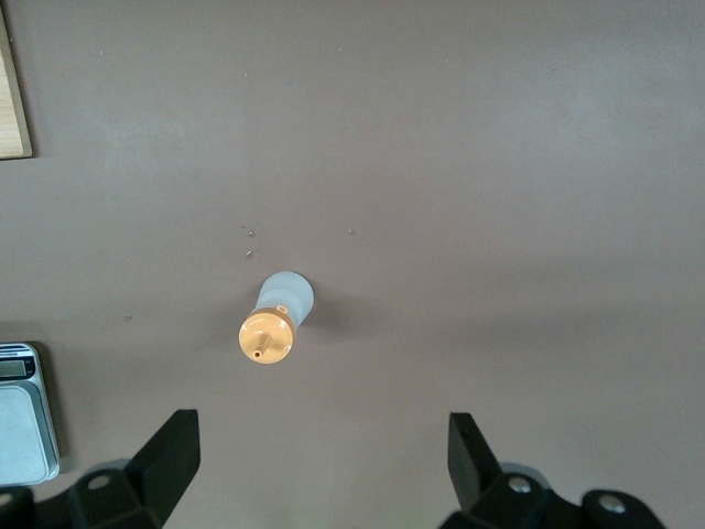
How far is pixel (14,326) from me, looking through this camera? Round it.

23 inches

Camera distance of pixel (513,281)? Round it.

22 inches

Tell me the distance from the camera to the bottle near (275,322). Round it.

16 inches

Give the depth of pixel (683,303) relative to the camera. Round it.

23 inches

How long would a straight line from pixel (683,303) to pixel (171,362) be? Round it.

28 inches

In this picture, how far from the camera is pixel (465,392)? Round it.

24 inches

Between the bottle near (275,322) and pixel (465,392), how far is it? Round it.

13 inches

quick q: pixel (171,362) under 50 inches from the cam? Answer yes or no.

yes

